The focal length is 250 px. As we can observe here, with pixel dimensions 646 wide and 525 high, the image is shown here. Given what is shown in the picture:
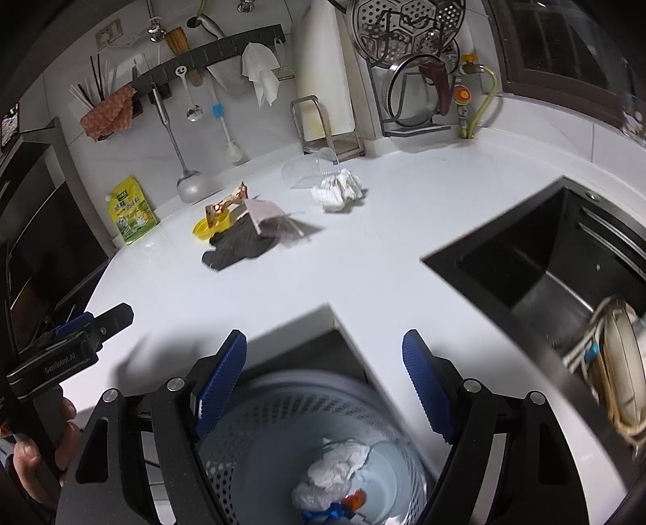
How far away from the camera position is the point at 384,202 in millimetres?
327

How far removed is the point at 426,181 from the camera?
35.2 centimetres

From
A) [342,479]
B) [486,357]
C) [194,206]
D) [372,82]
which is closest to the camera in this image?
[486,357]

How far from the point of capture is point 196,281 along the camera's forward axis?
295 mm

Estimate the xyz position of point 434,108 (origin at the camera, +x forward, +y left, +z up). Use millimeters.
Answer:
(442, -258, 390)

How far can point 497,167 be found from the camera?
0.35m

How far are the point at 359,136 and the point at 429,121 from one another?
0.594ft

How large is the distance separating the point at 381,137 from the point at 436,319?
458 millimetres

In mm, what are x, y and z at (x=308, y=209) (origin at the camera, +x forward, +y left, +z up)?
(366, 24, 100)

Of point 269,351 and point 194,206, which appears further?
point 194,206

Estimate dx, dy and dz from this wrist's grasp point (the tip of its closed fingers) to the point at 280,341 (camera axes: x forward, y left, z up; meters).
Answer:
(0.088, 0.041, -0.023)

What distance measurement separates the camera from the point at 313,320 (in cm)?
21.8

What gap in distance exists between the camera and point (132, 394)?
0.18 m

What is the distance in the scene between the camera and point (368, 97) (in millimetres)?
419

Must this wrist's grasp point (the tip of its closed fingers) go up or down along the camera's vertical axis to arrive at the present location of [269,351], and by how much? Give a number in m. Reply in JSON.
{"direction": "down", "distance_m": 0.033}

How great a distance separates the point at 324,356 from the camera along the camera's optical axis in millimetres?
268

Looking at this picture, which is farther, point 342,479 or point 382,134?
point 382,134

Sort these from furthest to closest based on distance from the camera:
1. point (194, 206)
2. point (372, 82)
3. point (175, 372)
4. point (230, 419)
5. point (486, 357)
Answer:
point (194, 206) > point (372, 82) > point (230, 419) > point (175, 372) > point (486, 357)

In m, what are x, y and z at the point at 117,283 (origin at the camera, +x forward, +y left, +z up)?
(0.385, 0.433, -0.017)

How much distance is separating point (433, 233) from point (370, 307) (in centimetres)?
12.0

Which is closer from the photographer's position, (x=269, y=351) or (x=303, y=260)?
(x=269, y=351)

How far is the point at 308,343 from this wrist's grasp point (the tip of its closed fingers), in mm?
136

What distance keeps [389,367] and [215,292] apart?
20.8 cm

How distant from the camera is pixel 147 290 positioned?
0.32 metres

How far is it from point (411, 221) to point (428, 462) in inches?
9.72

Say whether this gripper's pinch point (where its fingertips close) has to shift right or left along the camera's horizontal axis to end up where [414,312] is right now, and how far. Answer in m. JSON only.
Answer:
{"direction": "right", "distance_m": 0.069}

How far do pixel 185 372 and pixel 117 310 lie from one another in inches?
3.39
